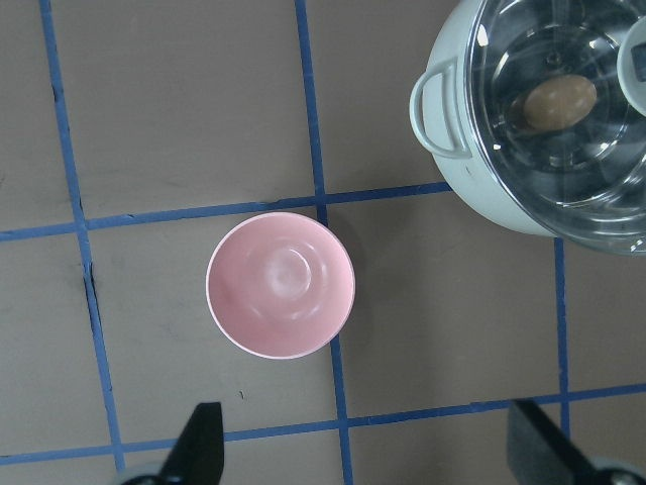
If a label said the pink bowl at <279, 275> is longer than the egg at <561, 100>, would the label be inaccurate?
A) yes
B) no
B) no
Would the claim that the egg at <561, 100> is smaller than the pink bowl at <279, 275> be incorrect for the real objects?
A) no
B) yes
A) no
